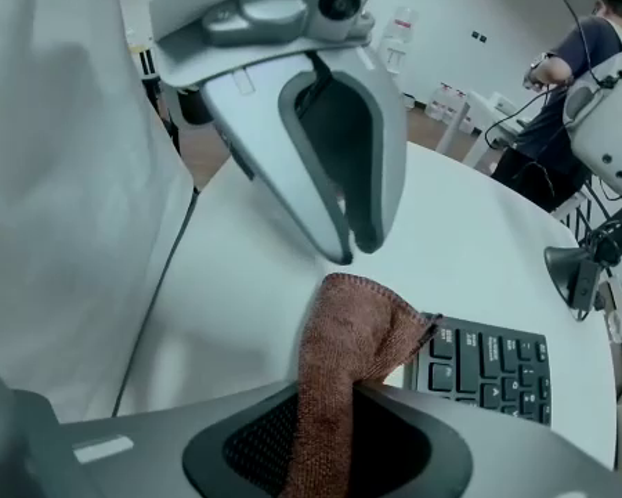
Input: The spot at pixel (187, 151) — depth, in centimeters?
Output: approx. 169.2 centimeters
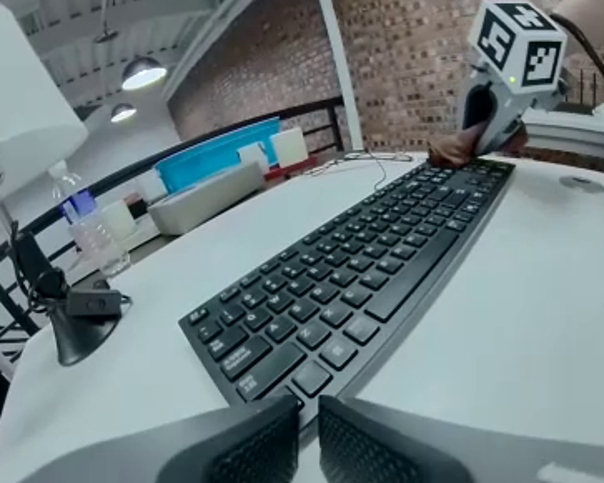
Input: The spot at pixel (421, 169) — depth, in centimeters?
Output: approx. 32.9 centimeters
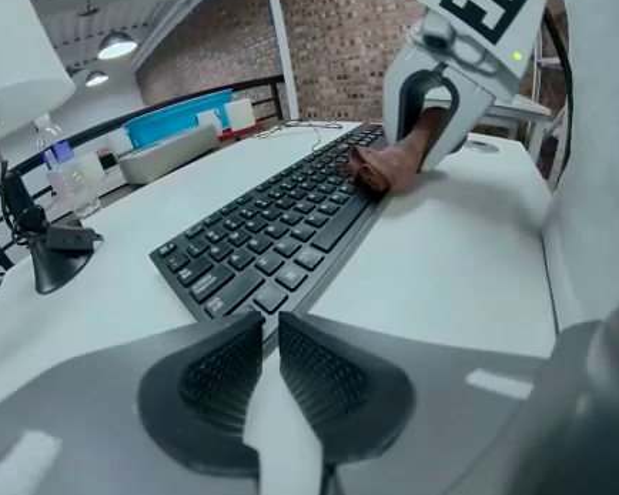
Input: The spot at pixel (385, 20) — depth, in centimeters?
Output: approx. 110.4 centimeters
